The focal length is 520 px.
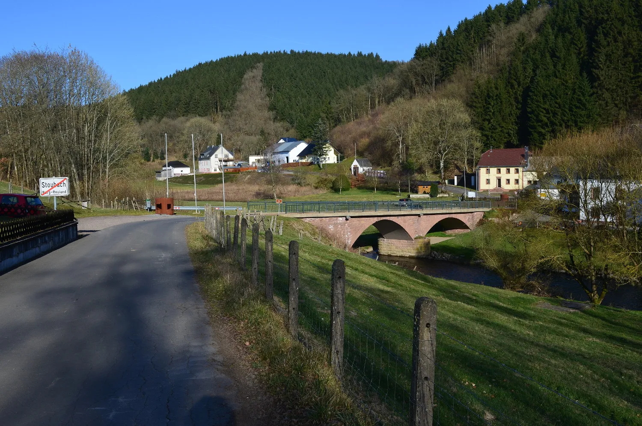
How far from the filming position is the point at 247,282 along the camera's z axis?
11.5 metres

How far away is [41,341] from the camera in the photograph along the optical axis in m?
8.77

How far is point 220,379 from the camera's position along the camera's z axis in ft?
23.0

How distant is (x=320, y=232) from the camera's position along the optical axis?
44.5 meters

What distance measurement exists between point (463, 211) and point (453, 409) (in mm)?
51205

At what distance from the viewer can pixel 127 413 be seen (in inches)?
236

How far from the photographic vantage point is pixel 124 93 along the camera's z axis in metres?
72.0

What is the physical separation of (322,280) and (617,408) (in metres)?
8.89

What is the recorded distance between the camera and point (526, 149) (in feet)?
253

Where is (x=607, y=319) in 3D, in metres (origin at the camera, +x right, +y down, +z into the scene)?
(12.97, 4.84, 23.41)

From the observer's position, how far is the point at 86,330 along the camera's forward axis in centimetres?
941

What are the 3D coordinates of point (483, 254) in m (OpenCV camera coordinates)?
(11.90, 3.03, 37.81)

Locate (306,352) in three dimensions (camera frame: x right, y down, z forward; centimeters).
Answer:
(-20, 195, 721)

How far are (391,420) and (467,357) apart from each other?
5.77 m

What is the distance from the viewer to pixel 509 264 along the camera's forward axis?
3478cm

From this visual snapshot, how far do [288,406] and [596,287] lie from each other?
3215cm

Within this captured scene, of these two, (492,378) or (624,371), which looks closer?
(492,378)

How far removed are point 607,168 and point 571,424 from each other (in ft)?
92.2

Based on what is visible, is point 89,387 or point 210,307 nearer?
point 89,387

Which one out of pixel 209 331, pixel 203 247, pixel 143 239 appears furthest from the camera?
pixel 143 239

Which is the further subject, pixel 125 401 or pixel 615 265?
pixel 615 265

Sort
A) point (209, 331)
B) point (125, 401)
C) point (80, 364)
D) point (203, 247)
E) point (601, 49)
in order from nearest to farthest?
point (125, 401) → point (80, 364) → point (209, 331) → point (203, 247) → point (601, 49)

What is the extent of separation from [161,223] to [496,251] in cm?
2388
